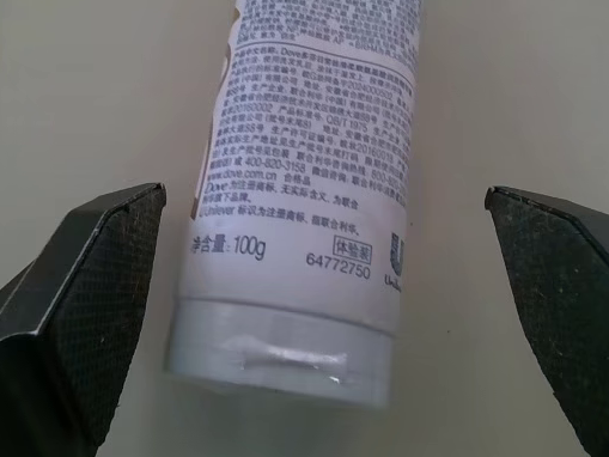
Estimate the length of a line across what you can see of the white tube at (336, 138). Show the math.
Actual span ≈ 4.2 cm
Edge pixels: (213, 121), (409, 149)
Apparent span = √((409 − 213)² + (149 − 121)²) = 198 px
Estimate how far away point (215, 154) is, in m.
0.10
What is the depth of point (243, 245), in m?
0.09
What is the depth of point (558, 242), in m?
0.07
